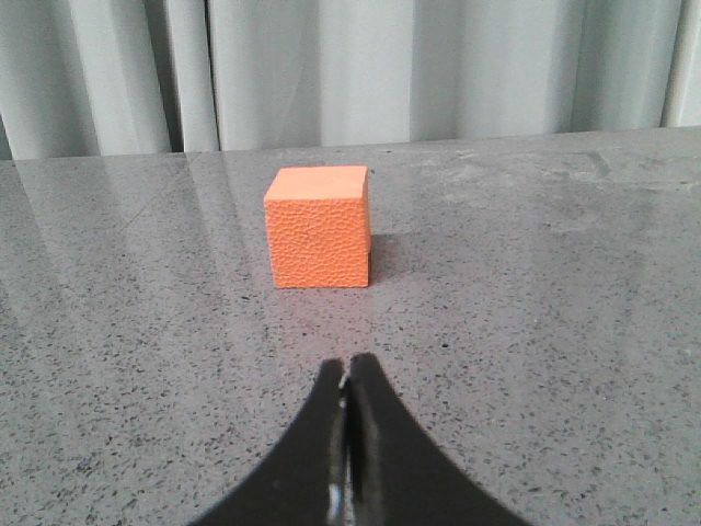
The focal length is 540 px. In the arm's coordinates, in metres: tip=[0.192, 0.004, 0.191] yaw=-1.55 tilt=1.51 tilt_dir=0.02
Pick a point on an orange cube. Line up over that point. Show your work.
Orange cube: pixel (318, 226)
Where the gripper would land: below the image
Error right in the image ≈ -0.024 m
Error up in the image ≈ 0.204 m
Image right, in the arm's axes = (cos(yaw), sin(yaw)) = (cos(-1.55), sin(-1.55)) = (0.021, -1.000)
Image up, in the arm's axes = (-sin(yaw), cos(yaw)) = (1.000, 0.021)
Move = error right · image right + error up · image up = -0.024 · (0.021, -1.000) + 0.204 · (1.000, 0.021) = (0.203, 0.028) m
New position = tip + move = (0.192, 0.004) + (0.203, 0.028) = (0.395, 0.032) m
Length of the move = √(0.203² + 0.028²) = 0.205 m
Already lined up (within 0.02 m)? 0.205 ≥ 0.02, so no
